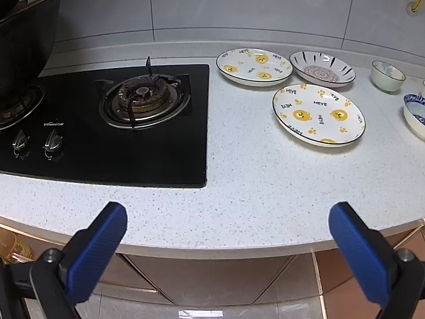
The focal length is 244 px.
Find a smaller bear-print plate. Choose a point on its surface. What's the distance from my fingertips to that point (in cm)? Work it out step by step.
Where the fingertips would meet: pixel (229, 194), depth ~ 13.1 cm
Smaller bear-print plate: pixel (254, 67), depth ~ 63.2 cm
Ahead = object depth - fingertip depth = 63.2 - 13.1 = 50.1 cm
Right of the fingertips ~ 6.6 cm
Down from the fingertips ~ -20.6 cm
Total distance = sqrt(ahead**2 + right**2 + down**2) = sqrt(50.1**2 + 6.6**2 + (-20.6)**2) = 54.6 cm
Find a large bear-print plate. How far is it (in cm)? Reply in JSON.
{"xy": [319, 115], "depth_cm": 48.1}
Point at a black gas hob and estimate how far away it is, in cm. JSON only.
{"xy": [93, 118], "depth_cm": 44.6}
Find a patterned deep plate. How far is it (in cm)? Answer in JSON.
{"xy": [322, 69], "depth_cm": 65.8}
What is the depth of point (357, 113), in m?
0.459
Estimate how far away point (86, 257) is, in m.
0.067
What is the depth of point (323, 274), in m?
0.514
